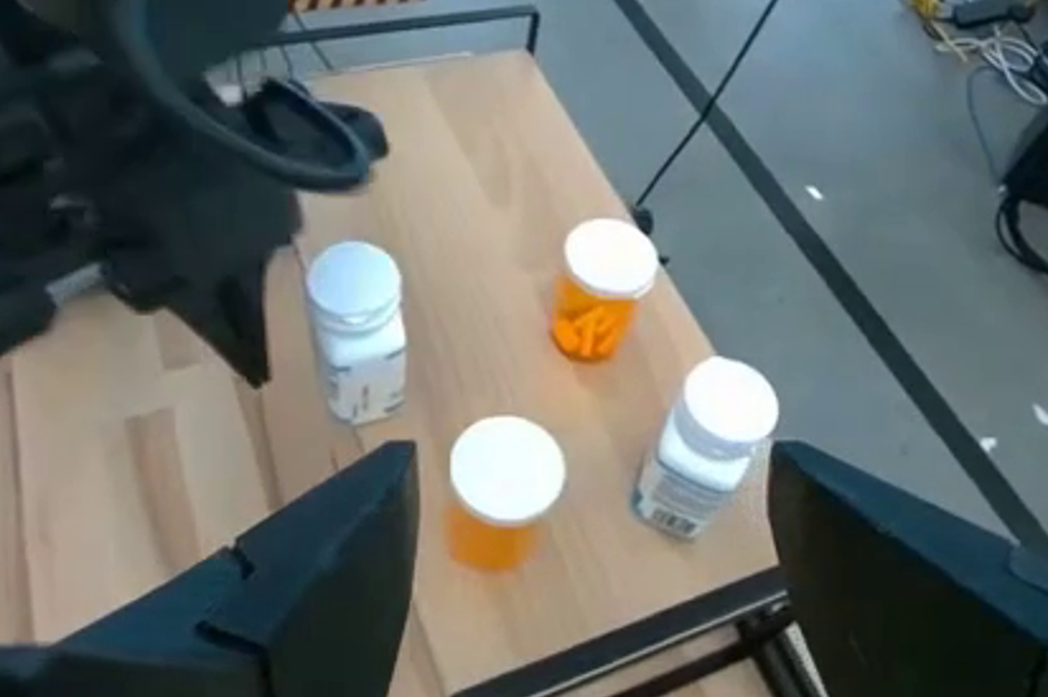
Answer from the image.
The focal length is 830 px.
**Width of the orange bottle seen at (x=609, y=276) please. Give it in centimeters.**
Approx. 4.2cm

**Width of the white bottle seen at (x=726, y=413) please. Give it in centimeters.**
Approx. 3.8cm

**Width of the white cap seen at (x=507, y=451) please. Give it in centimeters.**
Approx. 4.3cm

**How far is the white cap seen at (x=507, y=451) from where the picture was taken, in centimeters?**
Approx. 32.5cm

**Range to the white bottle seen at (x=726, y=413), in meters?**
Approx. 0.329m

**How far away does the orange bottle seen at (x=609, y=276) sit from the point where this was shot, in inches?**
Approx. 15.2in

